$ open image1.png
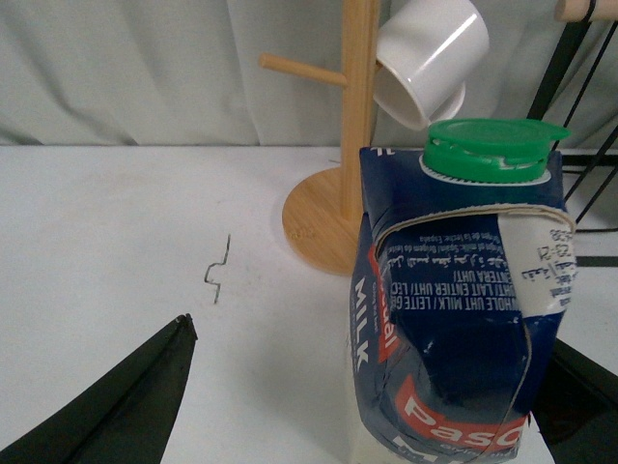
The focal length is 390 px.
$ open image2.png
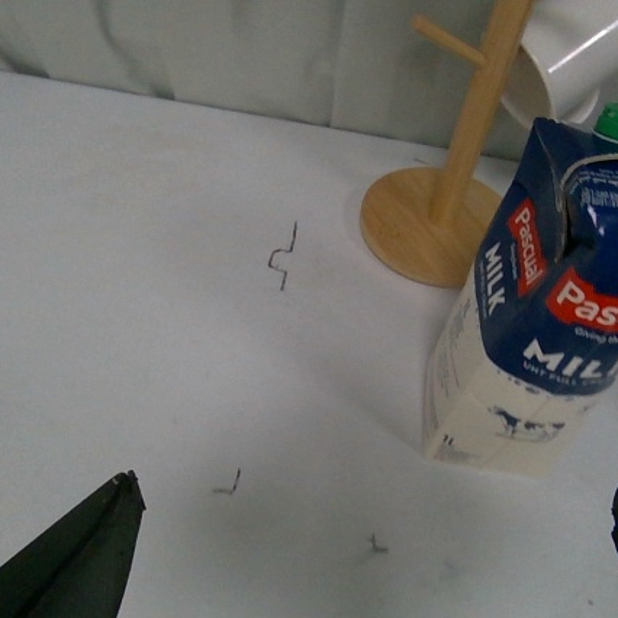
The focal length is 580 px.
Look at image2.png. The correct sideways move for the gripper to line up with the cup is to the right.
